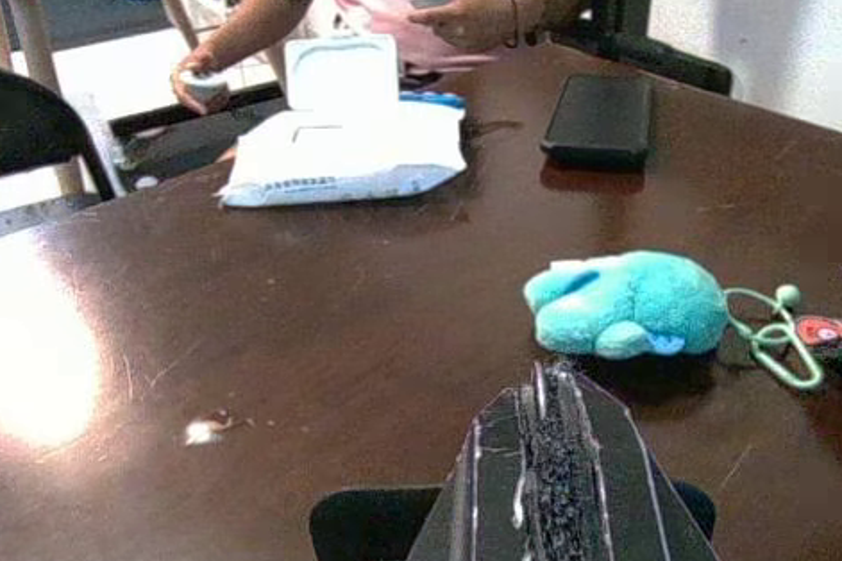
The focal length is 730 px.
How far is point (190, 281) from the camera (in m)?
0.43
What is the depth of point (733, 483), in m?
0.30
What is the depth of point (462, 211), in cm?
48.3
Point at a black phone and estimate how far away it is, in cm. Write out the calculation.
Location: (601, 122)
Edges: (551, 122), (648, 122)
Size in the image = 648 - 551 = 97 px
Actual size ≈ 7.1 cm
Depth = focal length · actual size / size in the image = 730 · 7.1 / 97 = 53.4 cm
